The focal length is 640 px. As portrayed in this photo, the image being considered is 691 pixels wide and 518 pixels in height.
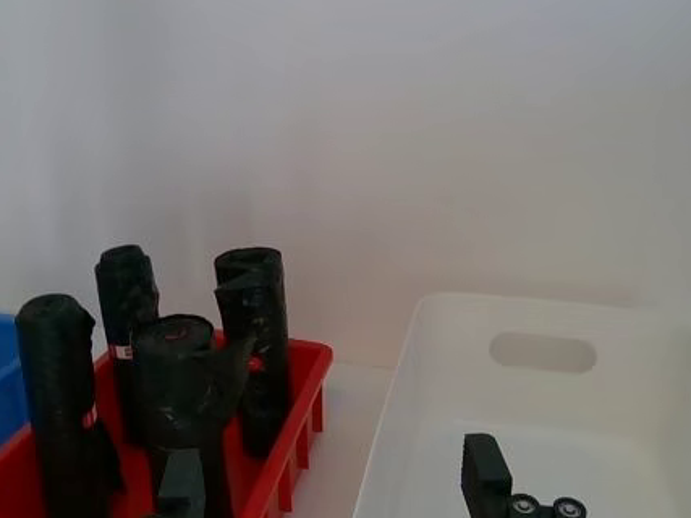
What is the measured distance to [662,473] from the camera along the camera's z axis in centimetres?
45.3

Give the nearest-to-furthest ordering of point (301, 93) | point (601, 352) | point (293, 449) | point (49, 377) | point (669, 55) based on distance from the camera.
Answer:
point (49, 377) < point (293, 449) < point (669, 55) < point (601, 352) < point (301, 93)

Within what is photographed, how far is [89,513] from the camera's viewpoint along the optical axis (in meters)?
0.397

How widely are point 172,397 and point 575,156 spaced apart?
0.350 m

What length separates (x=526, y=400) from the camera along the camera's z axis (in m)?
0.511

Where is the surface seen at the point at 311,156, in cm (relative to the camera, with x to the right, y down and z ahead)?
(-3.0, -8.9, 55.2)

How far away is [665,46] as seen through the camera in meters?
0.450

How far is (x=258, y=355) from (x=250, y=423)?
0.057 meters

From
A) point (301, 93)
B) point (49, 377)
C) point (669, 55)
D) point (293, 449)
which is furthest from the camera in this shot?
point (301, 93)

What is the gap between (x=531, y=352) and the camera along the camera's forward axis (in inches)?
19.66

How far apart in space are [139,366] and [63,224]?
37.2 centimetres

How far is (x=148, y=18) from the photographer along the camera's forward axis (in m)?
0.537

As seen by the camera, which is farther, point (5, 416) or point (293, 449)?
point (5, 416)

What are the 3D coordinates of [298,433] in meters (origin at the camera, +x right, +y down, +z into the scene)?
(-0.031, 0.115, 0.420)

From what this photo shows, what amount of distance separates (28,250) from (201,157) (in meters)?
0.242

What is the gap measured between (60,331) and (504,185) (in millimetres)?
349

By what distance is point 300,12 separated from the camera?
503mm

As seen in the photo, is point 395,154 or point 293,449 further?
point 395,154

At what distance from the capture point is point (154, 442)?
0.341m

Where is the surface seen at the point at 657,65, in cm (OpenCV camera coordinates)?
(22.0, -13.6, 45.7)

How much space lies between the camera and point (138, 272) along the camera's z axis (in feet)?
1.449

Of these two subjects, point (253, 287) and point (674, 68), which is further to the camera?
point (674, 68)

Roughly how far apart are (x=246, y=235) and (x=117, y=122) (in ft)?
0.522
